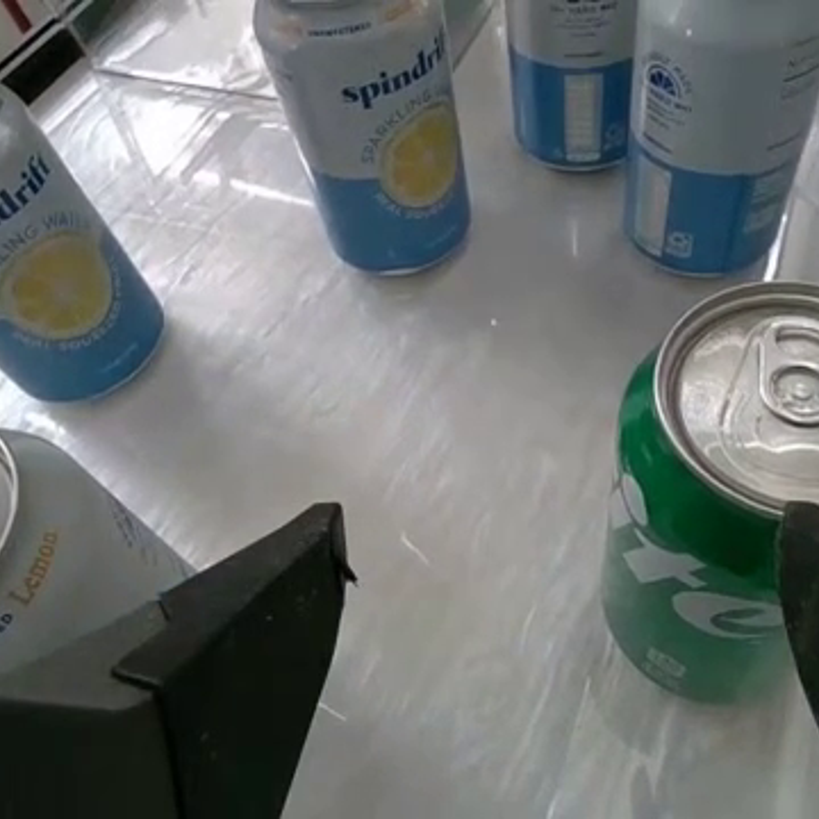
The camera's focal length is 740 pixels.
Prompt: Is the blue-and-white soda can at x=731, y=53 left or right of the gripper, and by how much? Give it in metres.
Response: Estimate: 0.062 metres right.

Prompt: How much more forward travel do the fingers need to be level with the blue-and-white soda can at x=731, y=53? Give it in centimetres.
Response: Still 15.7 centimetres.

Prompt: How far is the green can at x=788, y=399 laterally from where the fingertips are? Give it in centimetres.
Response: It comes to 4.5 centimetres right.

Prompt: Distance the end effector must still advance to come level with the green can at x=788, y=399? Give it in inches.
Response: Roughly 1.4 inches.

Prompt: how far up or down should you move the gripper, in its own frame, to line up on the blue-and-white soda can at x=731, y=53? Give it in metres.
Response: The gripper should go 0.084 metres up.

